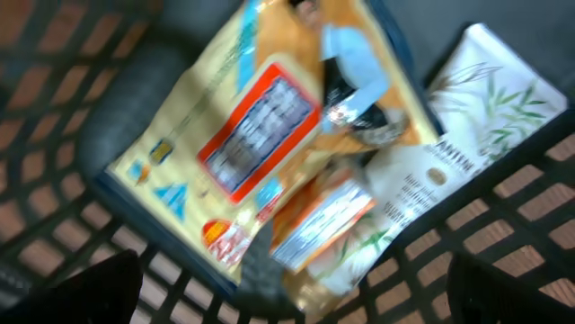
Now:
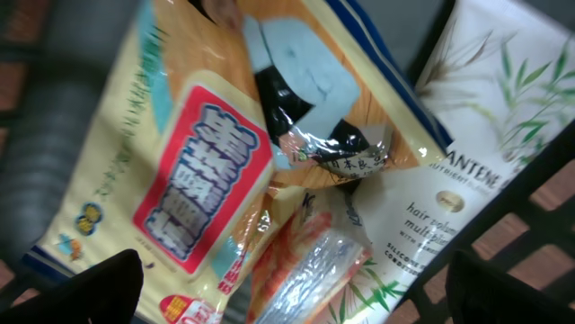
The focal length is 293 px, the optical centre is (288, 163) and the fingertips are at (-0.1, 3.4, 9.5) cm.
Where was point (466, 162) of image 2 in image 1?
[452, 150]
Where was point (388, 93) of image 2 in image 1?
[408, 90]
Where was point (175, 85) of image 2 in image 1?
[259, 61]
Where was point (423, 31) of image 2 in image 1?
[437, 54]
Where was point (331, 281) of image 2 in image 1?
[343, 220]
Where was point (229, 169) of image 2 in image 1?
[284, 126]
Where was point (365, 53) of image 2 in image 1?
[398, 61]
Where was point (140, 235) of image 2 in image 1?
[201, 168]
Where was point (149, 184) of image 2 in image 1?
[217, 131]
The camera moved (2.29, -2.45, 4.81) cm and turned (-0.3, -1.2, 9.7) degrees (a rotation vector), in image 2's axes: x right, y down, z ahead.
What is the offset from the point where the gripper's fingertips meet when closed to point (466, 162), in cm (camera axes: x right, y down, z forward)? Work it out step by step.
Same point in image 1: (452, 150)
Lens distortion: small
Without the rotation = (452, 150) rotated by (0.3, 1.2, -9.7) degrees = (455, 120)
Disparity in y = 120 - 162 = -42 px
Pixels from centre = 120 - 163 = -43 px
Depth = (focal length · move down - pixels from centre · move ahead) / disparity = (293 · (-2.45) - (-43) · 4.81) / (-42) = (-717.85 - (-206.83)) / (-42) = -511.02 / (-42) = 12.2 cm
Right of the camera = (x - centre x) · depth / focal length = (466 - 288) · 12.2 / 293 = 7.4 cm
Down from the camera = (y - centre y) · depth / focal length = (162 - 163) · 12.2 / 293 = 0.0 cm
From the fingertips = (right, down, depth) - fingertips = (7.4, 0.0, 12.2) - (-0.1, 3.4, 9.5) = (7.5, -3.4, 2.7) cm
Between the fingers? no
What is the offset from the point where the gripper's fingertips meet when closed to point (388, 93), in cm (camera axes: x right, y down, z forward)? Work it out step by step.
Same point in image 1: (408, 90)
Lens distortion: small
Without the rotation = (408, 90) rotated by (0.3, 1.2, -9.7) degrees = (401, 68)
Disparity in y = 68 - 93 = -25 px
Pixels from centre = 68 - 163 = -95 px
Depth = (focal length · move down - pixels from centre · move ahead) / disparity = (293 · (-2.45) - (-95) · 4.81) / (-25) = (-717.85 - (-456.95)) / (-25) = -260.9 / (-25) = 10.4 cm
Right of the camera = (x - centre x) · depth / focal length = (388 - 288) · 10.4 / 293 = 3.5 cm
Down from the camera = (y - centre y) · depth / focal length = (93 - 163) · 10.4 / 293 = -2.5 cm
From the fingertips = (right, down, depth) - fingertips = (3.5, -2.5, 10.4) - (-0.1, 3.4, 9.5) = (3.6, -5.9, 0.9) cm
Between the fingers? no
